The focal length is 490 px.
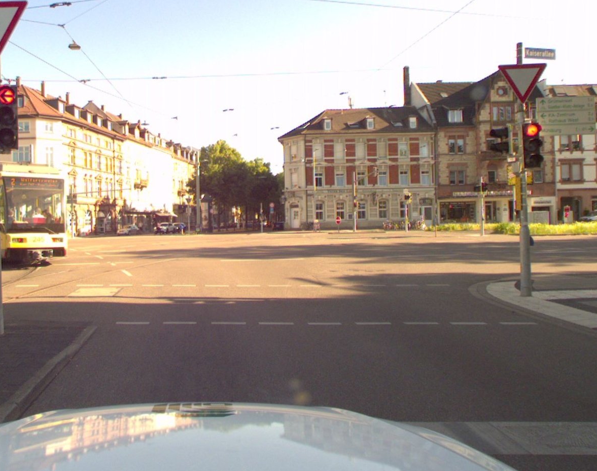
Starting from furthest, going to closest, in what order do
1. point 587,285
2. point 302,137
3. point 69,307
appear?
1. point 302,137
2. point 587,285
3. point 69,307

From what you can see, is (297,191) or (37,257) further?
(297,191)

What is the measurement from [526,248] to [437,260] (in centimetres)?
692

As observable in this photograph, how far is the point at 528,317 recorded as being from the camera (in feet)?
27.4

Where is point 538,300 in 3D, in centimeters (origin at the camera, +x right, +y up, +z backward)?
(389, -106, -964)

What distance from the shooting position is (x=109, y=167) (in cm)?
6761

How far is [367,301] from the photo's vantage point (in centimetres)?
922

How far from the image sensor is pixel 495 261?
17.1 meters

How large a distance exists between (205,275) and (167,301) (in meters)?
3.80

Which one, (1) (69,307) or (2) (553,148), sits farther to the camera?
(2) (553,148)

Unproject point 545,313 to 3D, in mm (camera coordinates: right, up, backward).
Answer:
(3582, -1153, -8645)

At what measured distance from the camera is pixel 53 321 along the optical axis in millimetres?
6428

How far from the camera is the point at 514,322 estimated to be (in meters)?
7.96

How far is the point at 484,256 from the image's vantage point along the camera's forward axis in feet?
62.0

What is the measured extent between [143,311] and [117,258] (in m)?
10.4

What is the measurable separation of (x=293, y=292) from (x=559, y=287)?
16.6 feet

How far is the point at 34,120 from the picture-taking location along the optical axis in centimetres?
5183

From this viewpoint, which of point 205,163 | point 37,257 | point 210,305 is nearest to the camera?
point 210,305

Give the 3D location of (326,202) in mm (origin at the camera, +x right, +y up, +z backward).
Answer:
(2645, 3790, -59543)

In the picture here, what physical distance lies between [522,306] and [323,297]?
124 inches

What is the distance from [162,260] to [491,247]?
45.3ft

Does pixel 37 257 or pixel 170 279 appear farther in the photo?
pixel 37 257

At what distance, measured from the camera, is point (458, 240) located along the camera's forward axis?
27.1 m
